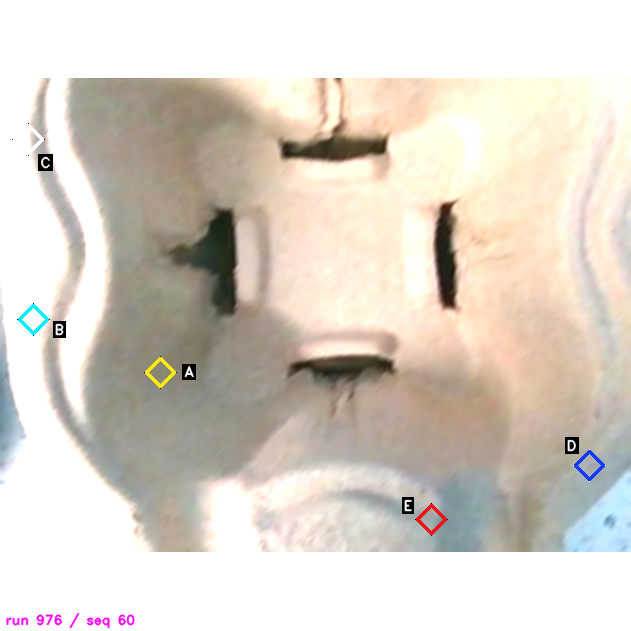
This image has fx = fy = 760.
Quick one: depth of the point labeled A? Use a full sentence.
The point labeled A sits 12.6 centimeters from the camera.
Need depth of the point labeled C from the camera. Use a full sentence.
The camera depth at the point labeled C is 12.1 centimeters.
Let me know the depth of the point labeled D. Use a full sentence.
Seen from the camera, the point labeled D lies at a depth of 10.6 centimeters.
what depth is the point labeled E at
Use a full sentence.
Judging by eye, the point labeled E is 10.5 centimeters from the camera.
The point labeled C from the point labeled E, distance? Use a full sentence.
As the crow flies, the point labeled C to the point labeled E is 8.4 centimeters.
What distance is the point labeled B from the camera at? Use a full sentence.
The depth of the point labeled B is 11.9 centimeters.
